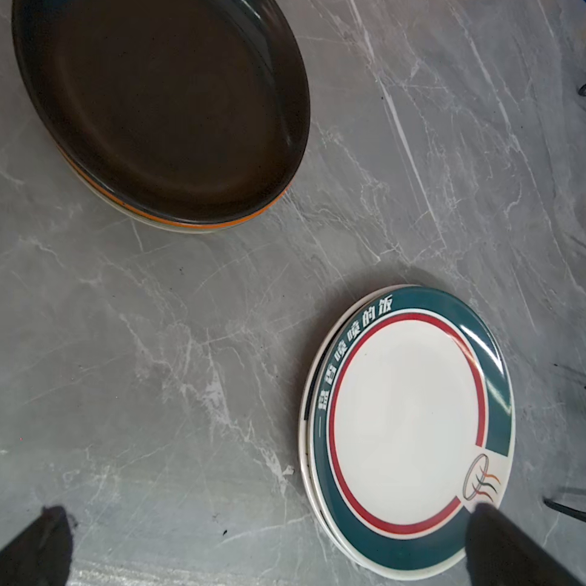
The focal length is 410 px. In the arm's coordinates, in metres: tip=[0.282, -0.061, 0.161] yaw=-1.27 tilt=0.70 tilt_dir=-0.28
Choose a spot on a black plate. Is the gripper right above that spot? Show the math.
Black plate: at (162, 69)
Spot straight below the gripper: (154, 420)
Gap right in the image ≈ -0.007 m
Gap up in the image ≈ 0.175 m
Image right, in the arm's axes = (cos(yaw), sin(yaw)) = (cos(-1.27), sin(-1.27)) = (0.296, -0.955)
Image up, in the arm's axes = (-sin(yaw), cos(yaw)) = (0.955, 0.296)
Move = gap right · image right + gap up · image up = -0.007 · (0.296, -0.955) + 0.175 · (0.955, 0.296) = (0.165, 0.058) m
Target = tip + move = (0.282, -0.061) + (0.165, 0.058) = (0.447, -0.003) m
Distance to move = √(0.165² + 0.058²) = 0.175 m
Lined up (within 0.02 m)? 0.175 ≥ 0.02, so no
